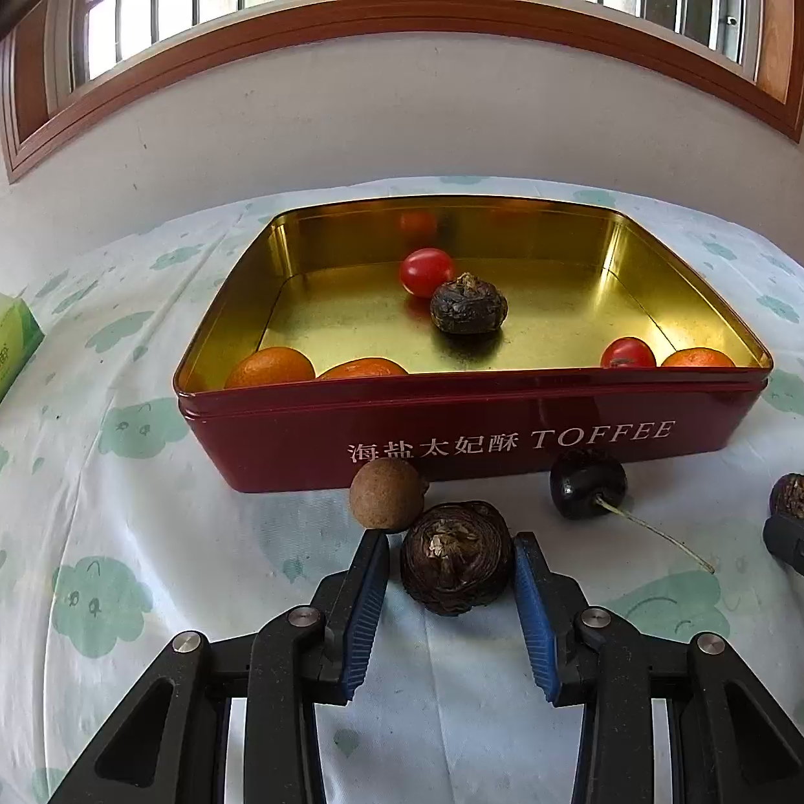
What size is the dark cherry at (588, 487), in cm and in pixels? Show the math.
True size ≈ 2.4 cm
Edges: (588, 449), (588, 517)
Size in the image = 517 − 449 = 68 px
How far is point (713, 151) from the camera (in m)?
0.449
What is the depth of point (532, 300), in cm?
23.1
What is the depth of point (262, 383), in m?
0.135
